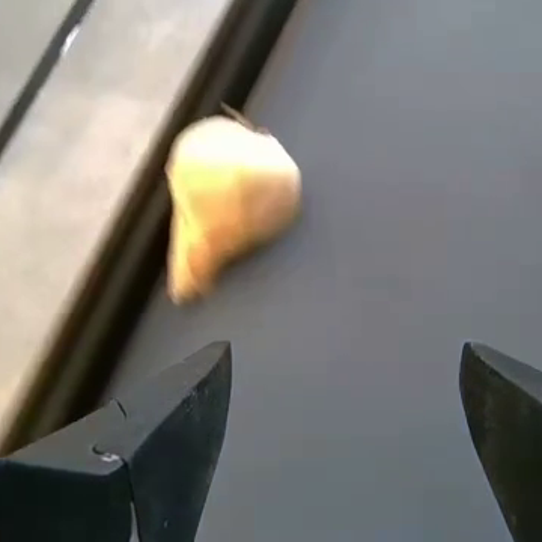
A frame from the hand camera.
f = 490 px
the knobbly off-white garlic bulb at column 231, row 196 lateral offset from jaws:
3.5 cm to the left
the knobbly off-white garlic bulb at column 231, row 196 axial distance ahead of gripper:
6.1 cm
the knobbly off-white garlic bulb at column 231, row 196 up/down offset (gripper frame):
2.5 cm up
